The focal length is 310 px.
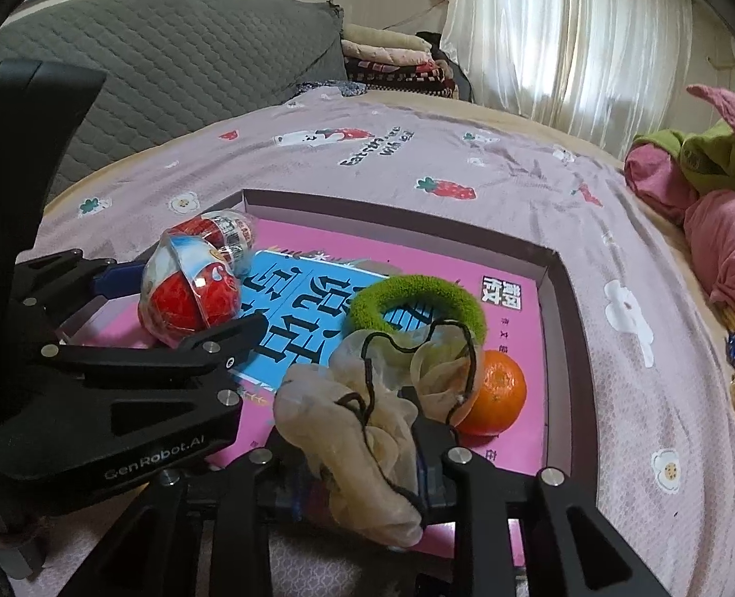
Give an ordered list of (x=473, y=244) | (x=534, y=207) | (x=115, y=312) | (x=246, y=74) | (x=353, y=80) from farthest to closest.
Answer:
(x=353, y=80)
(x=246, y=74)
(x=534, y=207)
(x=473, y=244)
(x=115, y=312)

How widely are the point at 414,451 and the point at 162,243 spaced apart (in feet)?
0.48

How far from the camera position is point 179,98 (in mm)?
629

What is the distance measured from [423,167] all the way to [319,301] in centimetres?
31.0

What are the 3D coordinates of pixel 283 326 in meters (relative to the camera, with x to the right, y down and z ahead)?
(-0.050, 0.016, 0.180)

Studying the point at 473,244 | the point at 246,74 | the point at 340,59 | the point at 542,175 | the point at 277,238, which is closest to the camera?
the point at 473,244

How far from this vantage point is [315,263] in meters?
0.23

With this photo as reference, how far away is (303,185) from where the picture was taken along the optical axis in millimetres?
357

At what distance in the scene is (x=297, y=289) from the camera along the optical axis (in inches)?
8.24

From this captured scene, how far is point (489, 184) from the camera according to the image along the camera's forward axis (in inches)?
15.60

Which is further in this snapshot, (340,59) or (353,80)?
(353,80)

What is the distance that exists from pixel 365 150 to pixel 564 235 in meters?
0.32

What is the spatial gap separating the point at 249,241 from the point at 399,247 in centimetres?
12.0

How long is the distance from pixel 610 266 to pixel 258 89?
1188mm

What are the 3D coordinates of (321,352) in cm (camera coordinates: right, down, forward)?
(-2.5, 2.9, 16.6)

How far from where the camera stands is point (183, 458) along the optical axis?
0.230 ft

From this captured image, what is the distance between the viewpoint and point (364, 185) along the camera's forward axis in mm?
360

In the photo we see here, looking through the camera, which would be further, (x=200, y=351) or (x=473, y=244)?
(x=473, y=244)

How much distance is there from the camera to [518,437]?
0.13 m

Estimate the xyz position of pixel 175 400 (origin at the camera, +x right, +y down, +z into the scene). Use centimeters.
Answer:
(-5.5, 2.9, 7.4)

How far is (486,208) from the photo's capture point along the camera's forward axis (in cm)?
34.0

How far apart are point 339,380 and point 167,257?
0.10 m

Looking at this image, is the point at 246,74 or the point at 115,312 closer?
the point at 115,312
